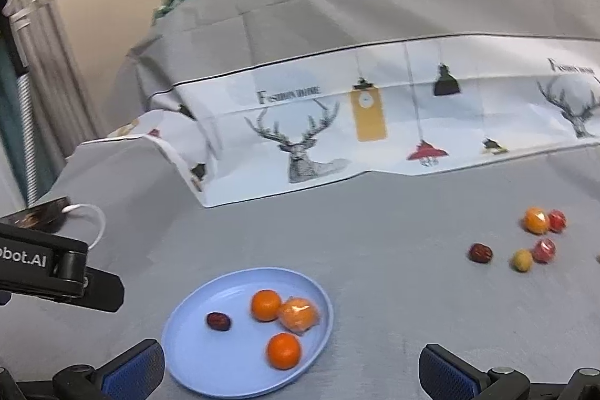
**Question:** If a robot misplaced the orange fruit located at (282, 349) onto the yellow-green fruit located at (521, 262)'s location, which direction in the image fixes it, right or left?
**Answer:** Left

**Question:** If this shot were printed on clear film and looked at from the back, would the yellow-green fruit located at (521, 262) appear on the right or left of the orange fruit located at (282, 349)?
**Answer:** Left

